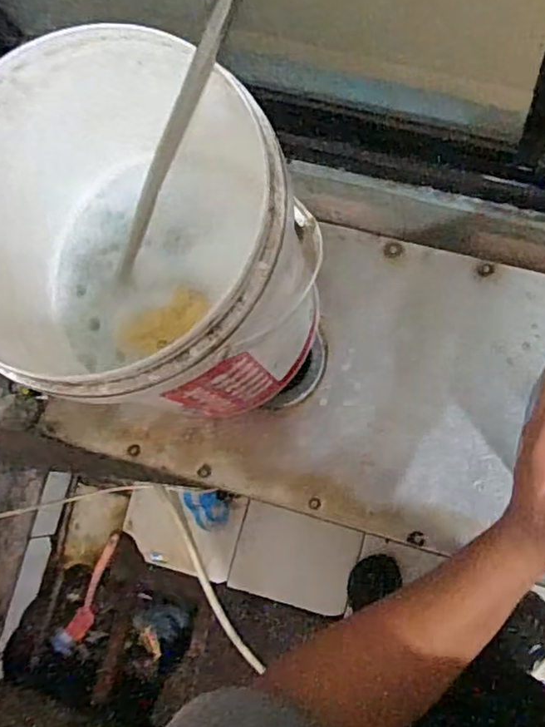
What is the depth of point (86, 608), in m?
1.525
